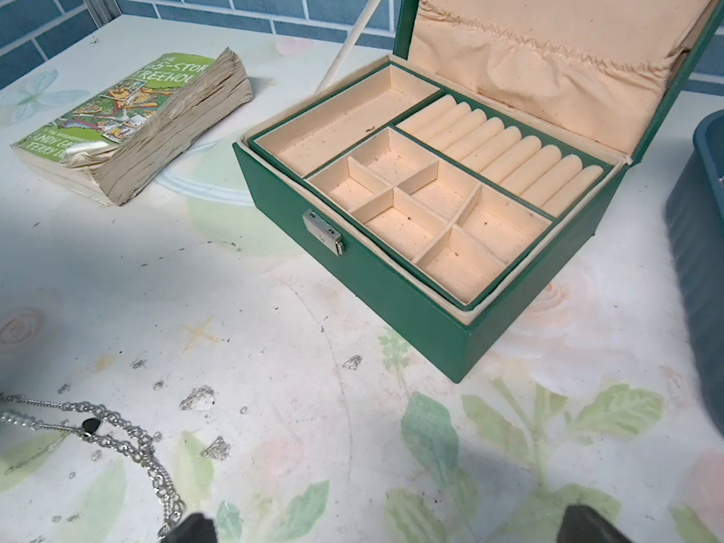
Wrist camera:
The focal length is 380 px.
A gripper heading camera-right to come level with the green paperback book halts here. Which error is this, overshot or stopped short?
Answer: overshot
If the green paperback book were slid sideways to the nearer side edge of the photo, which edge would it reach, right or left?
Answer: left
